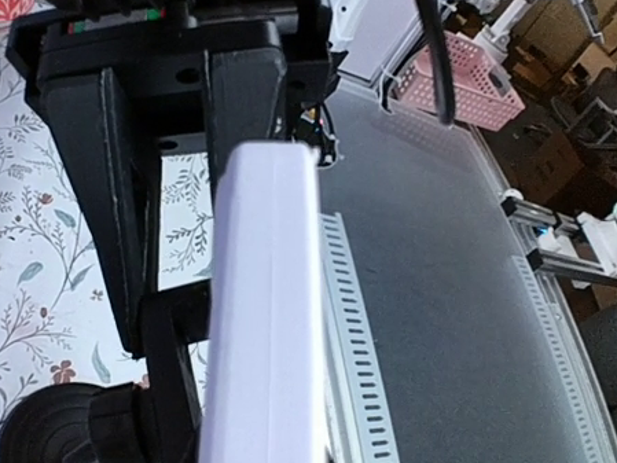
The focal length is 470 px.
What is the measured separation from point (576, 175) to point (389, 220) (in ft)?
7.550

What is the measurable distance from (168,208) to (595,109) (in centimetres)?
369.1

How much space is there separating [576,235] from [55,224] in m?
0.951

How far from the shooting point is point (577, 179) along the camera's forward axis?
238.0cm

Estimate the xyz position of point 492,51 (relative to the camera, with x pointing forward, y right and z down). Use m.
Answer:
(1.224, 0.546, -0.508)

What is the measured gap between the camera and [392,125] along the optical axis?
0.740 meters

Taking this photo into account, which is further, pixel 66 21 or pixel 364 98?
pixel 364 98

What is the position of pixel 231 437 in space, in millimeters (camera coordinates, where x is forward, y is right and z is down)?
(40, -7, 19)

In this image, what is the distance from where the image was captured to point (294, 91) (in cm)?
15.0

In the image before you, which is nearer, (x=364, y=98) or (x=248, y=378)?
(x=248, y=378)

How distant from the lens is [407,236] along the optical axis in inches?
22.72

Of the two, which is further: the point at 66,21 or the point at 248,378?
the point at 66,21

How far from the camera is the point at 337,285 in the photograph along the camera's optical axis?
18.34 inches

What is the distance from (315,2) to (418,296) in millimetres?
436

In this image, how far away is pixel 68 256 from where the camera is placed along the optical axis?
33.5 cm

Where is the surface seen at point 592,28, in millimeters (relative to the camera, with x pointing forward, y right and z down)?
(558, 426, -284)

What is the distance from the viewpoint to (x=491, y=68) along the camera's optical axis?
973 mm

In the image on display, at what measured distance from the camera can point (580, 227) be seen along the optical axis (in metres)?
0.894

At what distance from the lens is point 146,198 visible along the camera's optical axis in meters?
0.143

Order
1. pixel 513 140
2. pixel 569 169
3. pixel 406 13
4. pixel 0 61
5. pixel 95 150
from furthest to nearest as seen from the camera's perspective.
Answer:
pixel 513 140 → pixel 569 169 → pixel 406 13 → pixel 0 61 → pixel 95 150

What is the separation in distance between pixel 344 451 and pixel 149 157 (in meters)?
0.304

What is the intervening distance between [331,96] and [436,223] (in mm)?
247

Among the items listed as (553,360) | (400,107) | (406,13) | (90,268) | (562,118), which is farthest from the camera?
(562,118)
